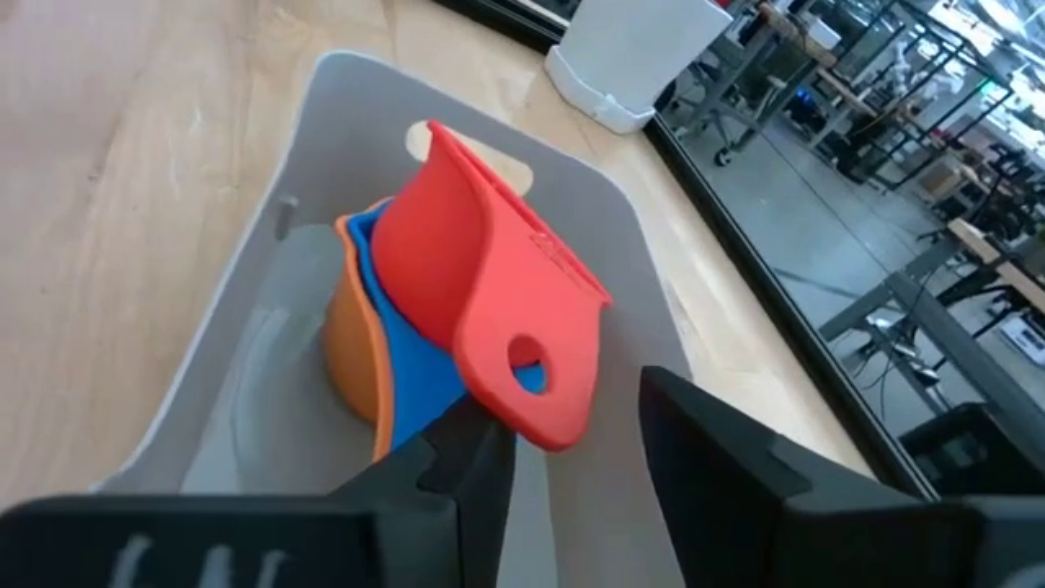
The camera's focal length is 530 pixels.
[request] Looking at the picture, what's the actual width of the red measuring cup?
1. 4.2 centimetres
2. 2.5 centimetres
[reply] 1
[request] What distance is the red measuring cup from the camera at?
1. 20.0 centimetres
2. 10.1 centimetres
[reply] 2
